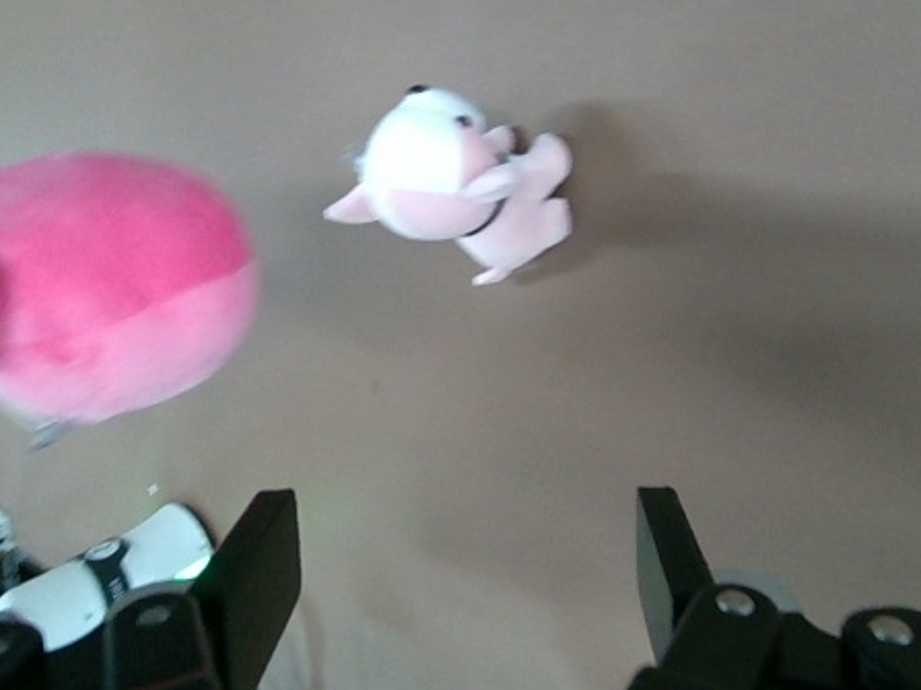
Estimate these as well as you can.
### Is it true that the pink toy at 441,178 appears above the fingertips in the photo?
yes

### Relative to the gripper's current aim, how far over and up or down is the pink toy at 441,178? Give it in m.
0.039 to the left / 0.048 up

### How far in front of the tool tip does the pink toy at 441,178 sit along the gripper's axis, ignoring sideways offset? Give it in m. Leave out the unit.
0.411

